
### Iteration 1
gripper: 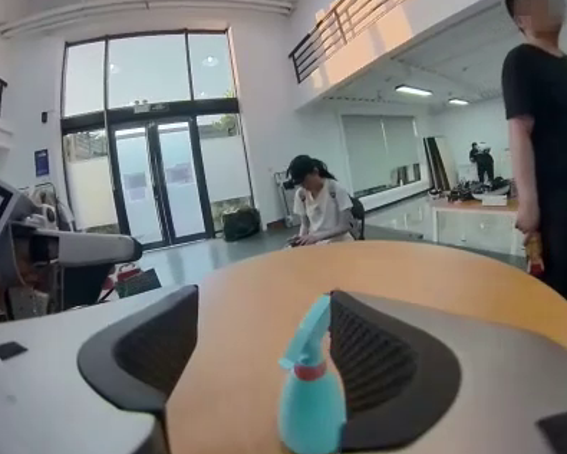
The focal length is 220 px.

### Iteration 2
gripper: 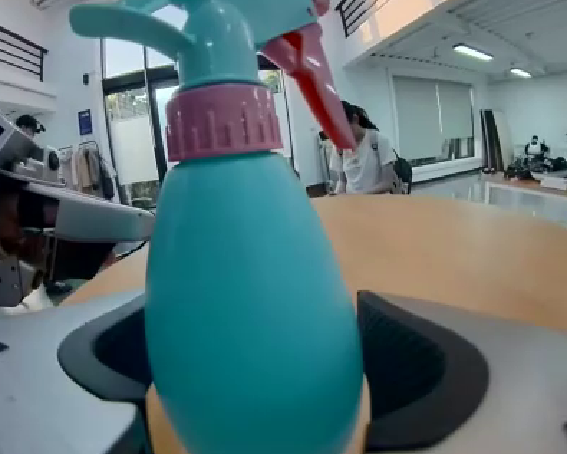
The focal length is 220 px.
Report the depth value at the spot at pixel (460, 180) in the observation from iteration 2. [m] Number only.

4.7

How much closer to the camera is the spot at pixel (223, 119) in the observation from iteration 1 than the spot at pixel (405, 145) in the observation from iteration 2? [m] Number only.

0.7

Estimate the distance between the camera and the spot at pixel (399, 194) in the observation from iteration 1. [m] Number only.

5.9

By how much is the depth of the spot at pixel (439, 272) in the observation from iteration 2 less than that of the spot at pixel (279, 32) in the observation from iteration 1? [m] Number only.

3.2

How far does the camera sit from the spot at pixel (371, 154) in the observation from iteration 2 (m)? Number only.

1.2

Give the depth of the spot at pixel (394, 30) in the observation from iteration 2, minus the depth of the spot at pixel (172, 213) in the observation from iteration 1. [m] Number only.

-1.7

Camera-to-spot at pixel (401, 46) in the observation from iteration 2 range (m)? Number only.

2.8

